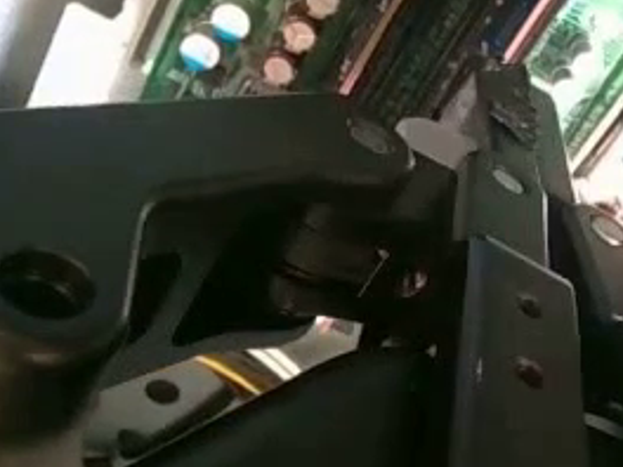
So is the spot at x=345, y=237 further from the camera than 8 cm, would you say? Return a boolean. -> True
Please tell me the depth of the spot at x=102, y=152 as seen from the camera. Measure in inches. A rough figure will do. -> Approx. 4 in
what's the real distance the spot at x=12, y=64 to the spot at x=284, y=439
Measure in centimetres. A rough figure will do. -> Approx. 18 cm
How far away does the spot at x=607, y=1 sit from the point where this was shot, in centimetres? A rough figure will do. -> Approx. 18 cm
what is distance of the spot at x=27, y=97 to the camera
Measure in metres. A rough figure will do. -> Approx. 0.24 m
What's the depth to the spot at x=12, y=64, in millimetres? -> Approx. 232 mm
